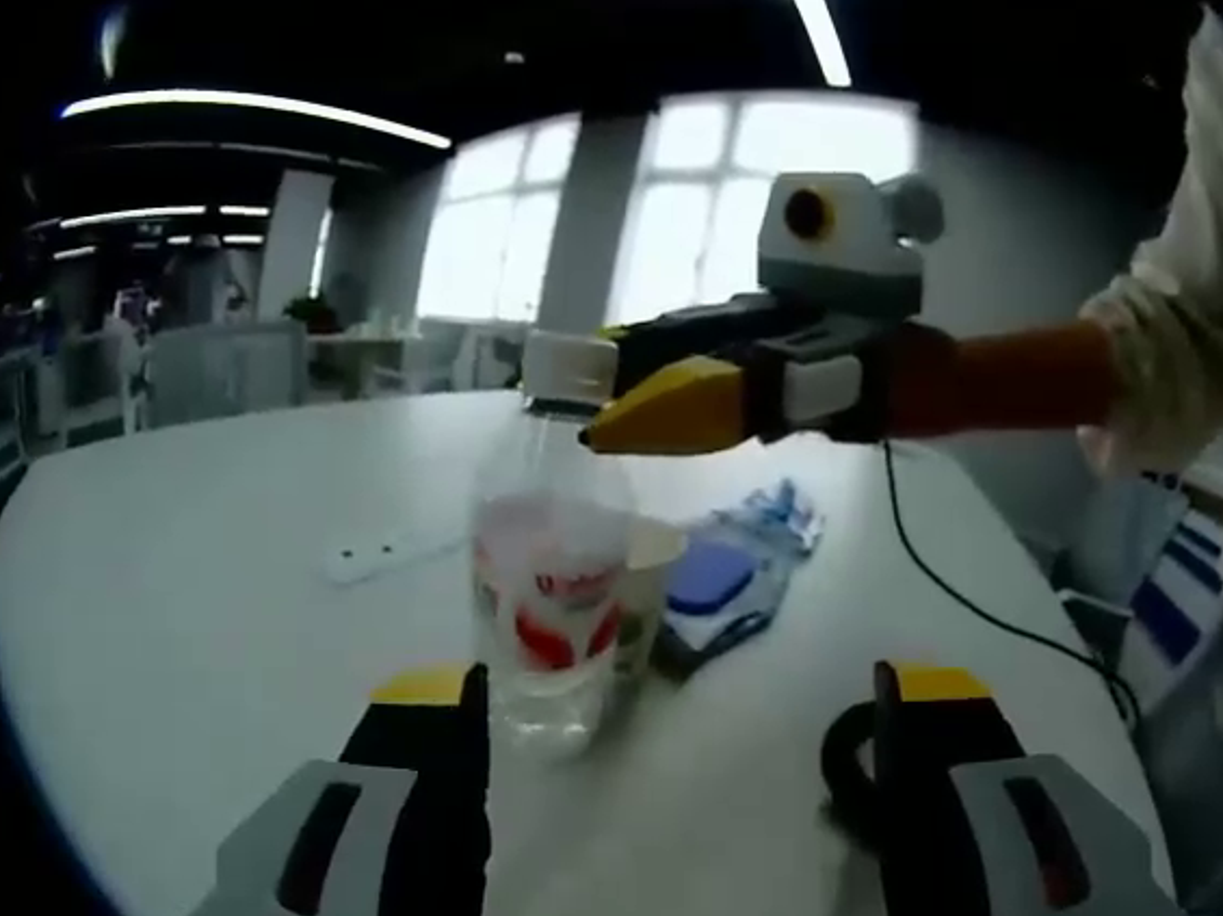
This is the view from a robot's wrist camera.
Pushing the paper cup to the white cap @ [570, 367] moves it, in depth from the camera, closer
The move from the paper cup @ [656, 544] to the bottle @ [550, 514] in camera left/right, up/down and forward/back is 0.031 m left, 0.024 m up and 0.098 m back.
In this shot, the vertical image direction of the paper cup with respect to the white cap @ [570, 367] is down.
